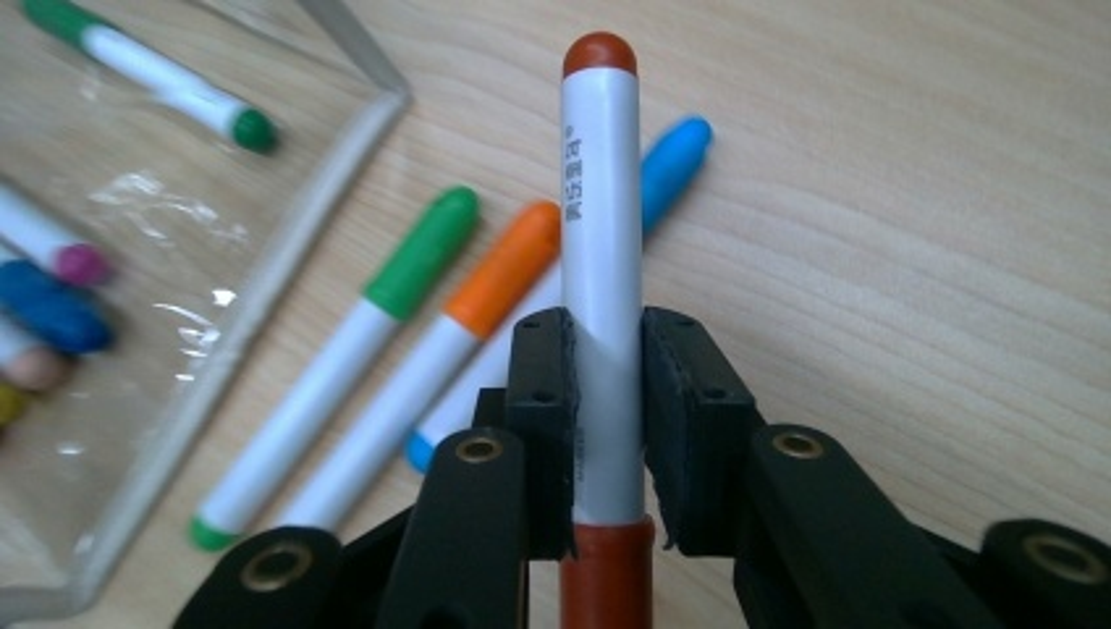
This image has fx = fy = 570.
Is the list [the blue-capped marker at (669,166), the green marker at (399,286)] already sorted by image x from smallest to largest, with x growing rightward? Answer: no
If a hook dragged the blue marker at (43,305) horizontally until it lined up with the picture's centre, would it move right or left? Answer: right
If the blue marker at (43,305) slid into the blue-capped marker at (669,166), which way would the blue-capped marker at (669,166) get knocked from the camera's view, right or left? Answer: right
